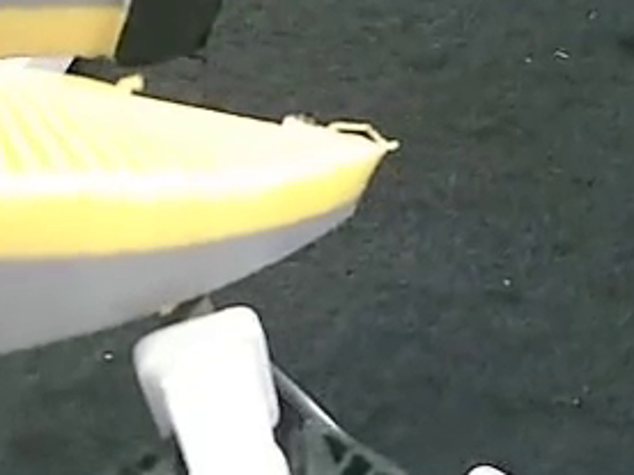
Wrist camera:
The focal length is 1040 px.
| the surface at 88,375 depth (from camera) | 231 mm |
| the surface at 554,28/the surface at 3,228 farther from lens | the surface at 554,28 |
| farther from camera (the surface at 58,248 vs the surface at 380,122) | the surface at 380,122 |
| the surface at 582,88 distance from lens | 290 mm |
| Euclidean distance the surface at 582,88 to the surface at 3,228 | 227 mm |
| the surface at 8,308 depth estimate | 95 mm |
